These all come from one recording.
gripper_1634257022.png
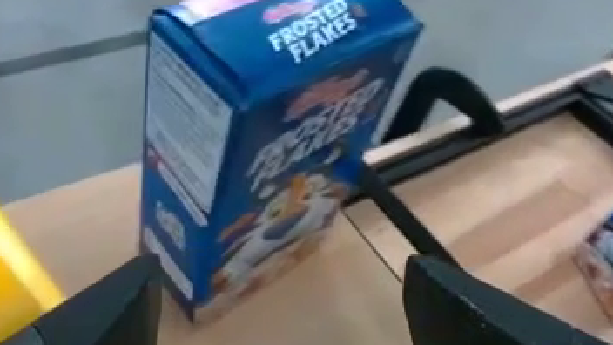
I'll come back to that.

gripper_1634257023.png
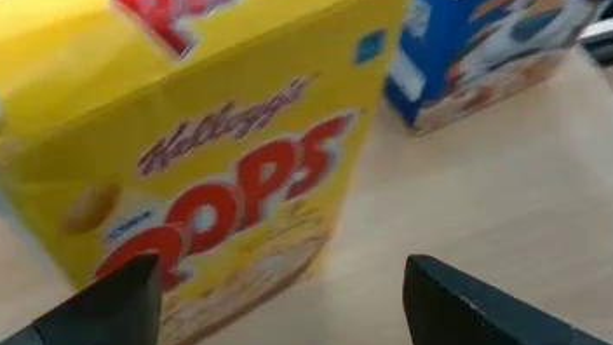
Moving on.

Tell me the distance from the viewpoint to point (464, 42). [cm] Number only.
18.8
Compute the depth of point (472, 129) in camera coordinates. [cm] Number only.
23.2
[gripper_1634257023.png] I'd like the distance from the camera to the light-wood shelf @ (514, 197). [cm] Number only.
21.8
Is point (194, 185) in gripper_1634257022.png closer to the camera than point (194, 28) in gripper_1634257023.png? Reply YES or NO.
NO
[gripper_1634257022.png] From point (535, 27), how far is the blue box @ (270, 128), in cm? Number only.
280.2
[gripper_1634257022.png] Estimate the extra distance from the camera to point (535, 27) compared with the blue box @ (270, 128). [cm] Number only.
252.8
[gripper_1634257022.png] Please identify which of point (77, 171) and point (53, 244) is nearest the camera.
point (53, 244)
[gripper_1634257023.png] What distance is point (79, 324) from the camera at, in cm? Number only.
7.1
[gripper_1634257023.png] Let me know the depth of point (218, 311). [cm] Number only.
16.5
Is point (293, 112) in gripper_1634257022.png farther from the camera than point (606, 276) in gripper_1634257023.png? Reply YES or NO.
NO
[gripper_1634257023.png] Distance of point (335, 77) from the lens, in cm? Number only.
10.2
